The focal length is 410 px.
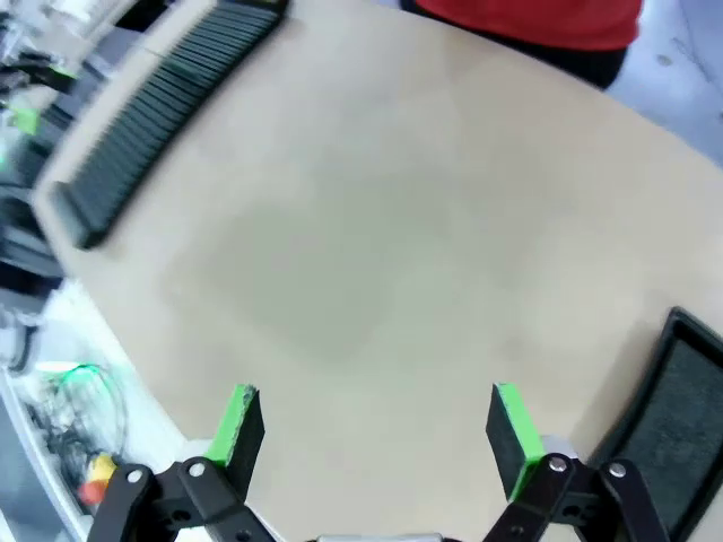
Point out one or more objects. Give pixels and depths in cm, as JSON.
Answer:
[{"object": "tray", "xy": [678, 419], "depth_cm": 26.1}, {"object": "rack", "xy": [159, 102], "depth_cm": 52.6}]

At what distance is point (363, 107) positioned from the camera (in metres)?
0.443

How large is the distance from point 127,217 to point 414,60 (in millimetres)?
446

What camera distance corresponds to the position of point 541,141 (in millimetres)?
375

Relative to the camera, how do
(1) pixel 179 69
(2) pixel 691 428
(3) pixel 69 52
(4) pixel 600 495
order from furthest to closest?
(3) pixel 69 52, (1) pixel 179 69, (2) pixel 691 428, (4) pixel 600 495

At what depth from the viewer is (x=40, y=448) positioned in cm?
60.1

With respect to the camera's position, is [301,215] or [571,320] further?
[301,215]

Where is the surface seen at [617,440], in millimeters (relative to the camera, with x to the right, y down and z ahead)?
(207, 130, 267)

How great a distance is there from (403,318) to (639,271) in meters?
0.230

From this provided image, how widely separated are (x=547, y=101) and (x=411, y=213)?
20.3 centimetres

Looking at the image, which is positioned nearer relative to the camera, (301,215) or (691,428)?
(691,428)

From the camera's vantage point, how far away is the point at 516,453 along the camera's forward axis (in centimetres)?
10.5

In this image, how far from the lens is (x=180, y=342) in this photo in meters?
0.433

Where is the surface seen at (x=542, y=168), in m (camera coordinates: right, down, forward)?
(0.179, -0.112, 0.367)

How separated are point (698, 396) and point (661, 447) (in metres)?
0.058

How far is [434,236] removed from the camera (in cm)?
38.1

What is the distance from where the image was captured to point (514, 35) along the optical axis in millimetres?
477

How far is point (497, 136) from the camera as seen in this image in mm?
390
